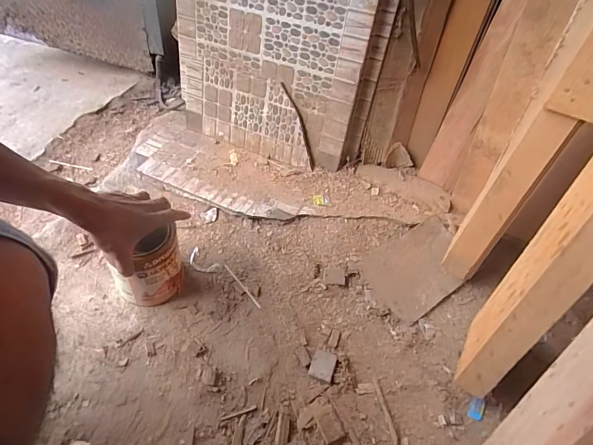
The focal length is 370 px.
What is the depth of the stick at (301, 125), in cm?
77.1
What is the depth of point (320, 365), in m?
0.568
